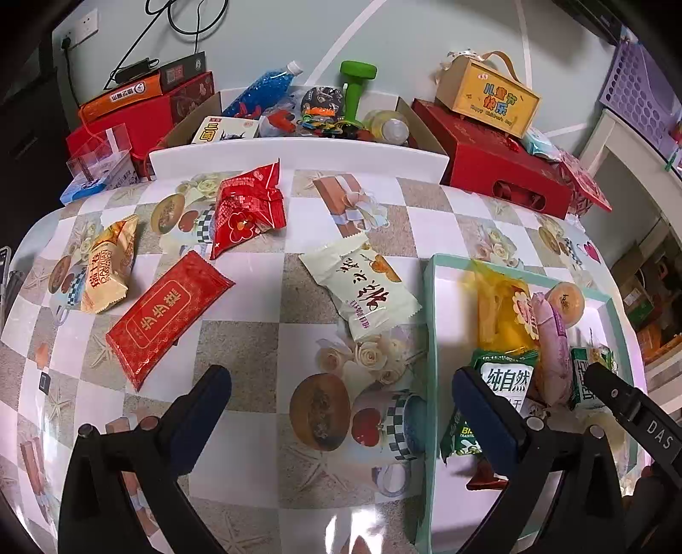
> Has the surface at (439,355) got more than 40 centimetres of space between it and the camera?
no
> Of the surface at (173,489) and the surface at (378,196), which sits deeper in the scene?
the surface at (378,196)
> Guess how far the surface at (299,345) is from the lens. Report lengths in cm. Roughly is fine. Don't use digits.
eighteen centimetres
